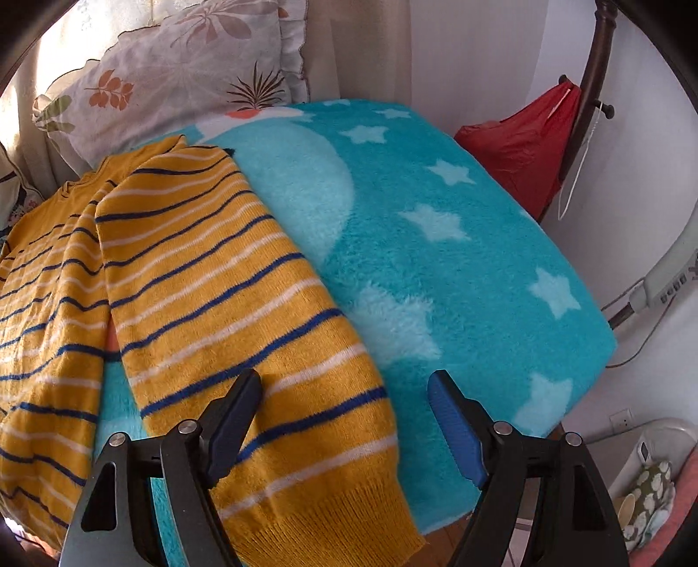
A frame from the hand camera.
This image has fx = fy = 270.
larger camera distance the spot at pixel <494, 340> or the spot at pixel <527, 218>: the spot at pixel <527, 218>
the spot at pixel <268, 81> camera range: 294mm
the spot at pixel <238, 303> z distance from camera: 134mm
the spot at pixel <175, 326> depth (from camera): 127mm
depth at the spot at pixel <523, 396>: 119mm
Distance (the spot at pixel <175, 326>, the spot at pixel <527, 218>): 309mm
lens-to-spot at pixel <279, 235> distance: 152mm
